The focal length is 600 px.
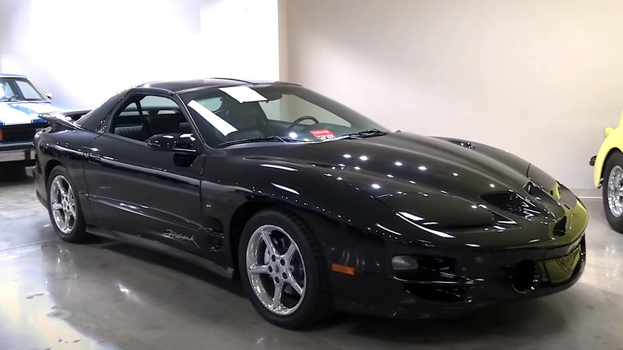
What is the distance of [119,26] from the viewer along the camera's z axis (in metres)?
8.52

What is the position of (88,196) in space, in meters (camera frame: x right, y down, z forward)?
(-1.51, 0.15, 4.07)

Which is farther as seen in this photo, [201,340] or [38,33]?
[38,33]

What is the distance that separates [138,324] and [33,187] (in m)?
4.24

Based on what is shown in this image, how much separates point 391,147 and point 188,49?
501 centimetres

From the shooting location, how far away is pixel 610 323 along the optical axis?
9.59ft

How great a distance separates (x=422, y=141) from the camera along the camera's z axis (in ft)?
11.5

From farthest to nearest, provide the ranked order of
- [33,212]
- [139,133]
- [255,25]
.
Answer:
[255,25]
[33,212]
[139,133]

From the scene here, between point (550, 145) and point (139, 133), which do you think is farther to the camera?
point (550, 145)

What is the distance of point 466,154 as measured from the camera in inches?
130

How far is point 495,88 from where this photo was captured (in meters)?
6.04

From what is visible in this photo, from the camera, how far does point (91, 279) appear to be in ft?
12.0

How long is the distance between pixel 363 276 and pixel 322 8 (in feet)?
15.8

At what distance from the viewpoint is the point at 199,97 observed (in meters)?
3.60

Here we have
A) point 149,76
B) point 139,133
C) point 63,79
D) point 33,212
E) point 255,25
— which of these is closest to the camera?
point 139,133

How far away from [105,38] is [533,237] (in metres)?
7.80

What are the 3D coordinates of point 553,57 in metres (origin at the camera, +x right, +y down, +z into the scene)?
(2.34, -1.13, 5.79)

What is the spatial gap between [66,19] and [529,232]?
914 centimetres

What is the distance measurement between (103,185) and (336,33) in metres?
3.66

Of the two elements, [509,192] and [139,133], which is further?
[139,133]

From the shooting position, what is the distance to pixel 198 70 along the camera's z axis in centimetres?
745

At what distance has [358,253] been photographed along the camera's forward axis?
2543 mm

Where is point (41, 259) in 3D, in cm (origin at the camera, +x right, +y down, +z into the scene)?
(-183, 57, 407)
